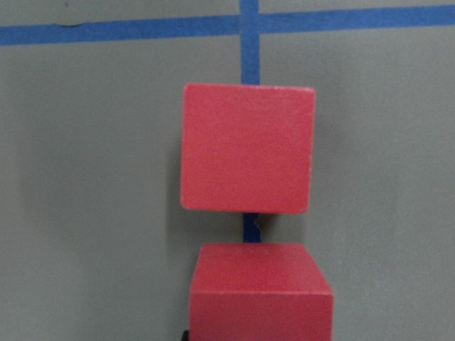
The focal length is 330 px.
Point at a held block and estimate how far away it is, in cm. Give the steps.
Location: (261, 295)
Endpoints: (190, 291), (332, 291)
Span in the image = 332 - 190 = 142 px
Physical span ≈ 5.0 cm
Depth = focal length * physical span / span in the image = 330 * 5.0 / 142 = 11.6 cm
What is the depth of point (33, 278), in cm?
19.3
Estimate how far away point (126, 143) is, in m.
0.182
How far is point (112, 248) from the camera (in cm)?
18.9
